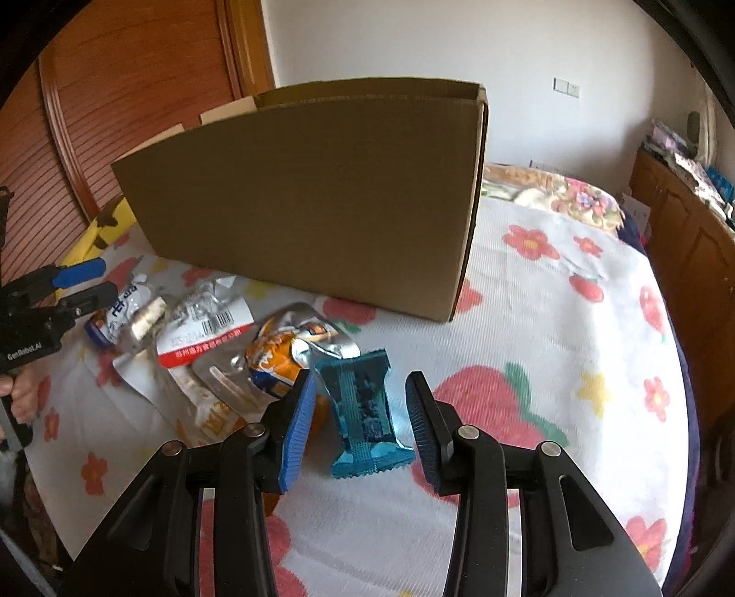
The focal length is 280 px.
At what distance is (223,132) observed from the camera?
10.9 cm

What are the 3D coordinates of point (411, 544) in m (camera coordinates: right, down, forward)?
(0.022, 0.101, 0.085)

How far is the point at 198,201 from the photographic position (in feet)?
0.513

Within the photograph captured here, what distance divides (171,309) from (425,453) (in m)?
0.205

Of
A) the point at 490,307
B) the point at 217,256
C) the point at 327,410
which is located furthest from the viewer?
the point at 217,256

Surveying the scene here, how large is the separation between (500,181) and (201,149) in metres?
0.981

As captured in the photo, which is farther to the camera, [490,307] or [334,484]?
[490,307]

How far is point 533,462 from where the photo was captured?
0.206ft

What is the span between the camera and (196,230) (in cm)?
18.3

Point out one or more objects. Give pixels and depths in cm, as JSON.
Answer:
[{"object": "white barcode-labelled packet", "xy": [207, 329], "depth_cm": 15.3}]

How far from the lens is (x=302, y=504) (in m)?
0.101

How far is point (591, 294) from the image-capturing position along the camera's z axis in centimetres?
16.5

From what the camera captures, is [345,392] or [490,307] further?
[490,307]

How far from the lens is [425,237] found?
12.2 cm

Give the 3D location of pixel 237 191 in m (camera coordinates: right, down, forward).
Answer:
(-0.068, -0.063, 0.139)

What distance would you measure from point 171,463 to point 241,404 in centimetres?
6.2

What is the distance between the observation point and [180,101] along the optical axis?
593mm

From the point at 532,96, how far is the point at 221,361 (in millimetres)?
1901
